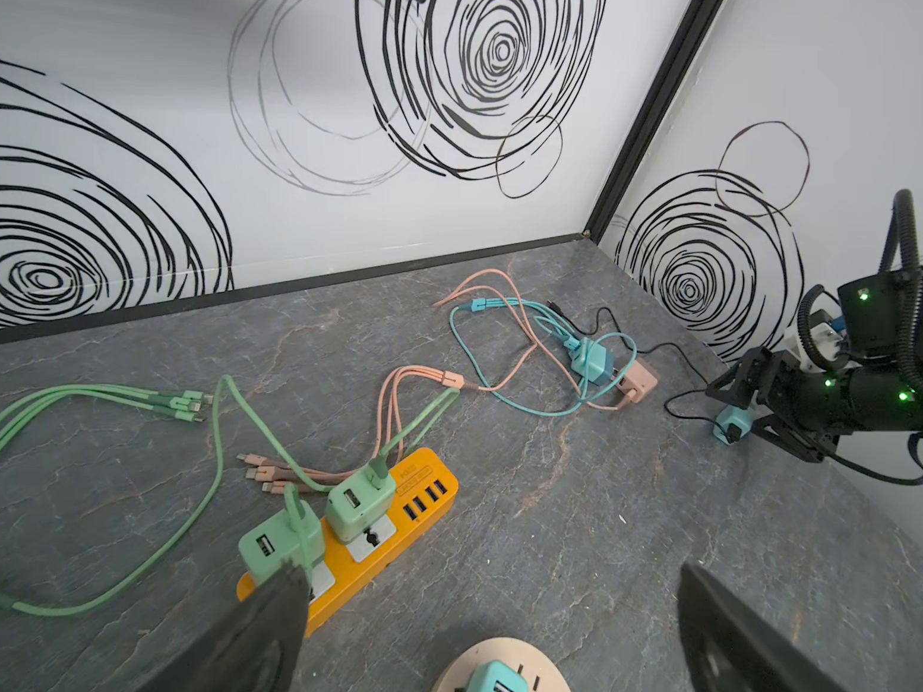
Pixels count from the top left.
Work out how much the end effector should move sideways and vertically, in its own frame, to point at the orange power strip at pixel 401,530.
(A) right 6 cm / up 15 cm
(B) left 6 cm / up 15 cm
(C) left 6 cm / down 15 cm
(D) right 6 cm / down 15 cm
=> C
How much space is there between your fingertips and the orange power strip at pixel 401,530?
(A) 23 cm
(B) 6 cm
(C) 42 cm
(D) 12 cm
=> A
